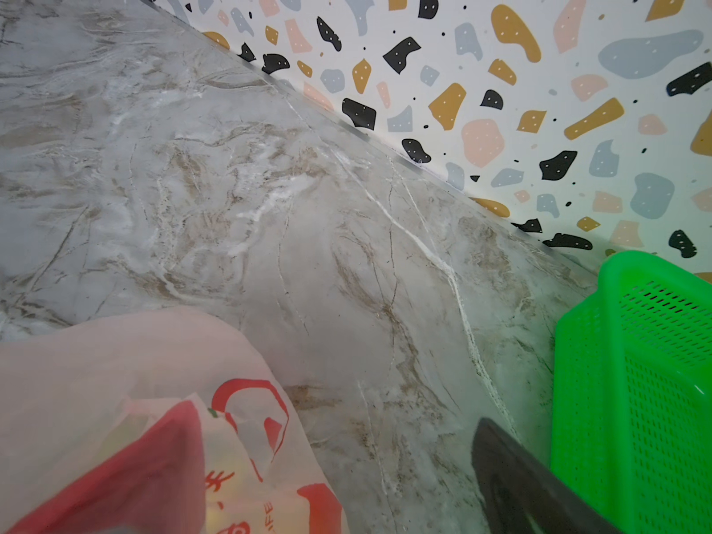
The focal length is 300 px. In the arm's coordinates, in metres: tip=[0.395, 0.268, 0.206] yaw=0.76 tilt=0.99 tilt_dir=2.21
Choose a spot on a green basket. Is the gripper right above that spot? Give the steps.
Green basket: at (659, 429)
Spot straight below the gripper: (288, 439)
Offset right in the image ≈ 0.399 m
Offset up in the image ≈ 0.007 m
Image right, in the arm's axes = (cos(yaw), sin(yaw)) = (cos(0.76), sin(0.76)) = (0.725, 0.689)
Image up, in the arm's axes = (-sin(yaw), cos(yaw)) = (-0.689, 0.725)
Move = offset right × image right + offset up × image up = 0.399 × (0.725, 0.689) + 0.007 × (-0.689, 0.725) = (0.284, 0.280) m
Goal = tip + move = (0.395, 0.268) + (0.284, 0.280) = (0.679, 0.548) m
Distance to move = √(0.284² + 0.280²) = 0.399 m
Lined up (within 0.02 m)? 0.399 ≥ 0.02, so no
